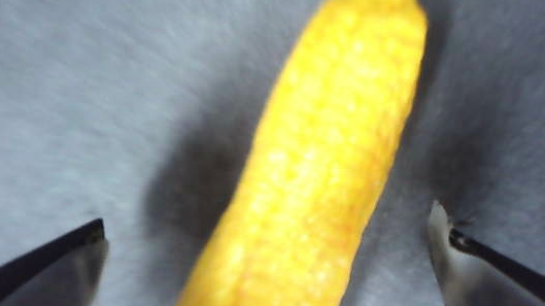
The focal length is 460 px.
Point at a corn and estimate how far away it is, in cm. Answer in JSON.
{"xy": [263, 293], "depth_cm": 10.7}
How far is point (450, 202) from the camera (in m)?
0.14
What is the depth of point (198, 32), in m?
0.14
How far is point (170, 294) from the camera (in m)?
0.15
